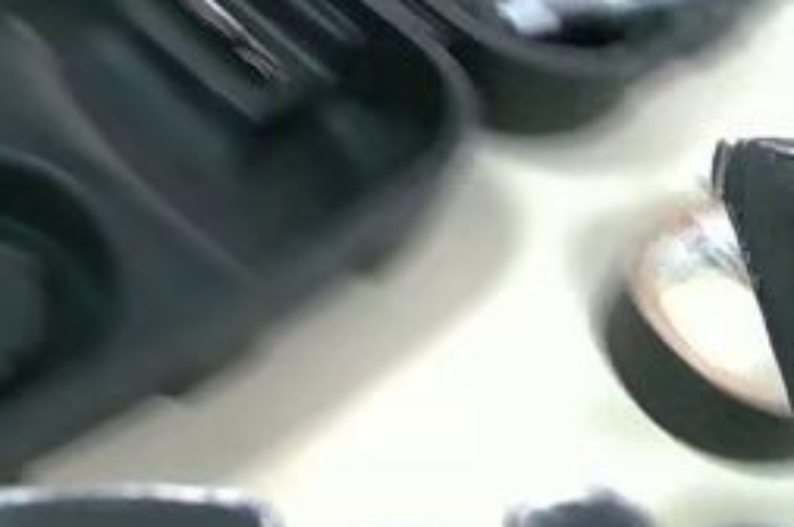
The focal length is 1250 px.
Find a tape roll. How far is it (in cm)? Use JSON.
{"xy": [682, 330], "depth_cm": 22.2}
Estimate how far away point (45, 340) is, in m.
0.192
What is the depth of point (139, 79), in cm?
24.0
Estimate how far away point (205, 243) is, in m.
0.208
